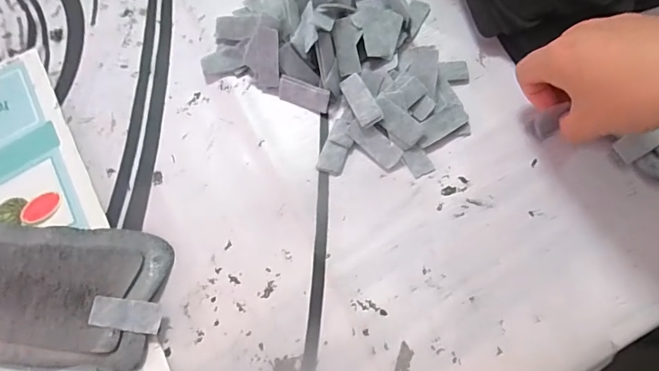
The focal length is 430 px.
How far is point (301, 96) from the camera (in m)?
0.359
